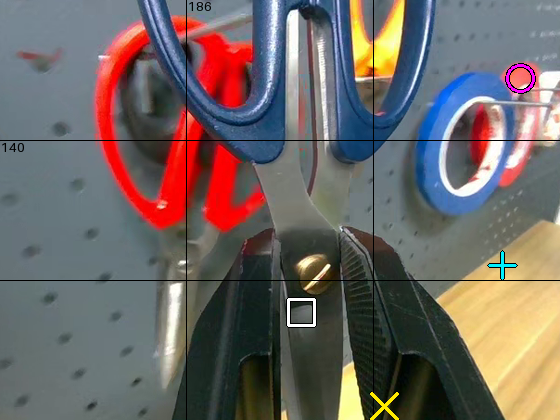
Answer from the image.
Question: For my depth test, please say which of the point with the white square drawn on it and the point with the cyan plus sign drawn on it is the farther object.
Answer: point with the cyan plus sign drawn on it

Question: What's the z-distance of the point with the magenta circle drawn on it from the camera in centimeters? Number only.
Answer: 34.1

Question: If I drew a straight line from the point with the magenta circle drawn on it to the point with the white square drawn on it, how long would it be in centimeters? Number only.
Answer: 36.1

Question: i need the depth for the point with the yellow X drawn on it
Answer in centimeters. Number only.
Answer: 6.7

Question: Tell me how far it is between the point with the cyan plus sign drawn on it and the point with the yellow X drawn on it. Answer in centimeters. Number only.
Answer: 46.4

